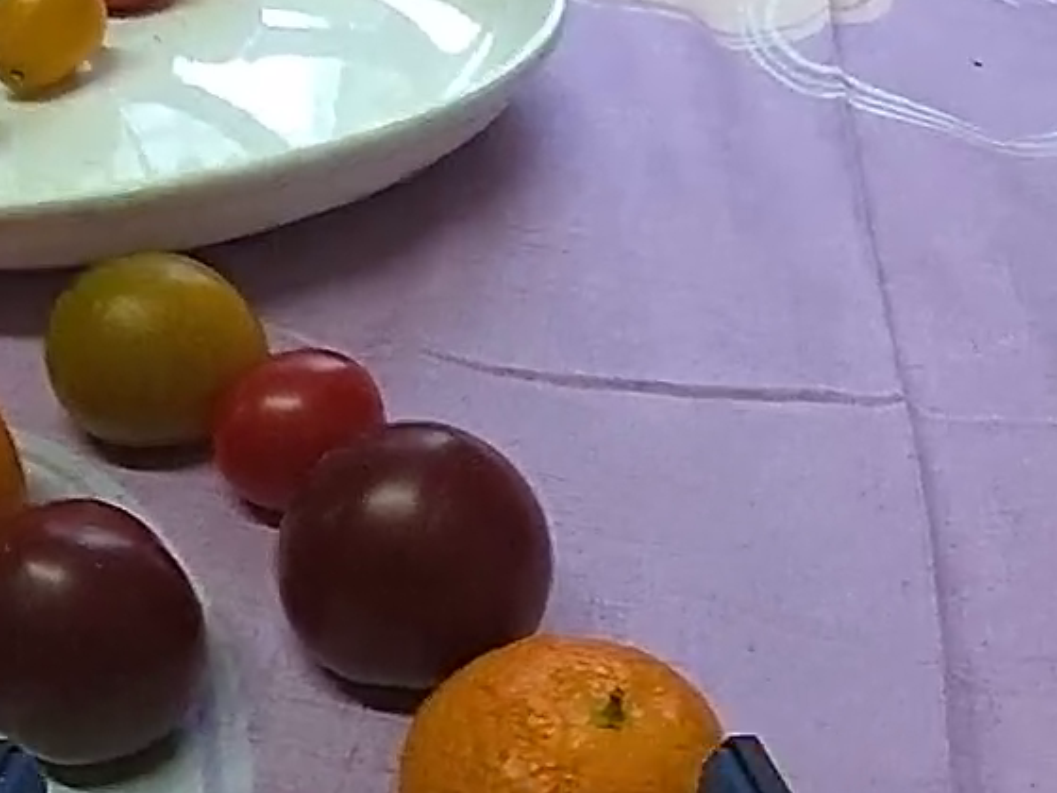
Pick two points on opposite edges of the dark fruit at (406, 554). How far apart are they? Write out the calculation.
Real span ≈ 3.9 cm
Edge pixels: (289, 618), (529, 489)
Span in the image = sqrt((529 - 289)^2 + (618 - 489)^2) = 272 px
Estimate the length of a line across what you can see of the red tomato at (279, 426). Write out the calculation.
Real span ≈ 2.9 cm
Edge pixels: (225, 474), (353, 363)
Span in the image = sqrt((353 - 225)^2 + (474 - 363)^2) = 169 px
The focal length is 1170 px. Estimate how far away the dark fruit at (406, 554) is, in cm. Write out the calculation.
Depth = focal length * real span / span in the image = 1170 * 3.9 / 272 = 16.8 cm
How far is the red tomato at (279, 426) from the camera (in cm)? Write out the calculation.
Depth = focal length * real span / span in the image = 1170 * 2.9 / 169 = 20.1 cm
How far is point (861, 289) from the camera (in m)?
0.26
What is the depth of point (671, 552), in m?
0.20
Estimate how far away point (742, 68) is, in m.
0.34
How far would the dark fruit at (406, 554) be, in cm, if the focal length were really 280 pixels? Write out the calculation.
Depth = focal length * real span / span in the image = 280 * 3.9 / 272 = 4.0 cm
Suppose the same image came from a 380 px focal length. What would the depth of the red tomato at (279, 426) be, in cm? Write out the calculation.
Depth = focal length * real span / span in the image = 380 * 2.9 / 169 = 6.5 cm
